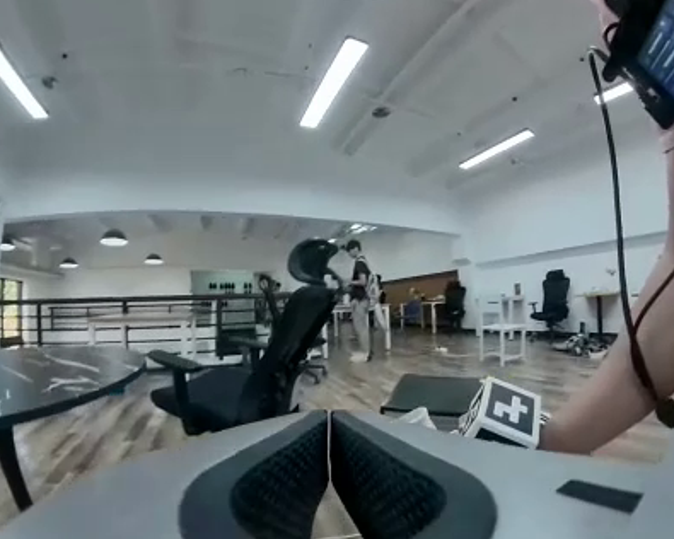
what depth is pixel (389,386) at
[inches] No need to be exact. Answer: 88 inches
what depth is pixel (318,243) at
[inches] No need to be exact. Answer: 36 inches
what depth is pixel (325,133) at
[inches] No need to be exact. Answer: 149 inches
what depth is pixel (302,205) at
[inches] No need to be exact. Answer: 147 inches
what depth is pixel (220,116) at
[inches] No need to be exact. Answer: 126 inches
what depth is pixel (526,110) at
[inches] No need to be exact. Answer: 113 inches
